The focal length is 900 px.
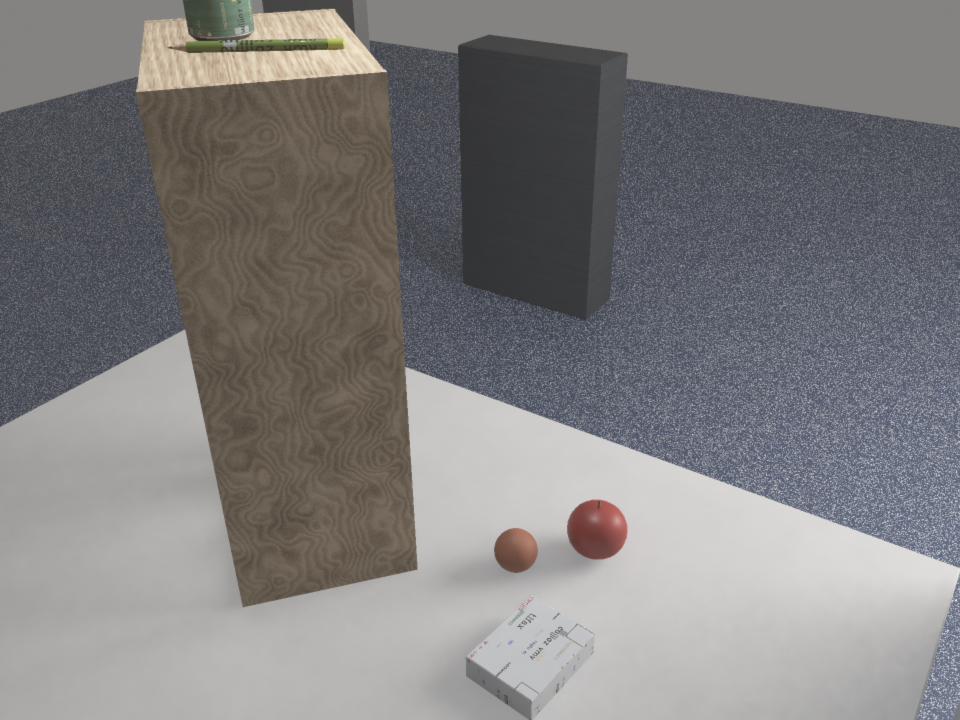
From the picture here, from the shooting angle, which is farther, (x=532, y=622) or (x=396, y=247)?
(x=532, y=622)

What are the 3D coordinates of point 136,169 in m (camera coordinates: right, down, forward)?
(-1.582, -0.877, 4.138)

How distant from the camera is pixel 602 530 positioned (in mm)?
865

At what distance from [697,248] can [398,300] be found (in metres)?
2.78

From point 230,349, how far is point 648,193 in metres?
3.32

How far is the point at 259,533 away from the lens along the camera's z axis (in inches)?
31.83

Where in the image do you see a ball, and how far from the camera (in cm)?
(515, 550), 85.7 cm

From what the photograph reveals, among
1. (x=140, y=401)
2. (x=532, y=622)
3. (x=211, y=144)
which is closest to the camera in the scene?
(x=211, y=144)

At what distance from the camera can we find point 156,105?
0.60 meters

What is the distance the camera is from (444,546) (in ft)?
3.00

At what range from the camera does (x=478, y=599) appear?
2.798 feet

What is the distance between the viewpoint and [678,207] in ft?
12.10

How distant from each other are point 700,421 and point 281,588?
1739 mm

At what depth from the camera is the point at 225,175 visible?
63.9 centimetres

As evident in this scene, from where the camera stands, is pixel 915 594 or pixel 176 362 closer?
pixel 915 594

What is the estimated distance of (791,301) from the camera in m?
2.98

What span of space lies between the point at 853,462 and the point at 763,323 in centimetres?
71.3

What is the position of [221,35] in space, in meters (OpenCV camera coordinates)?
(-0.206, -0.259, 0.716)
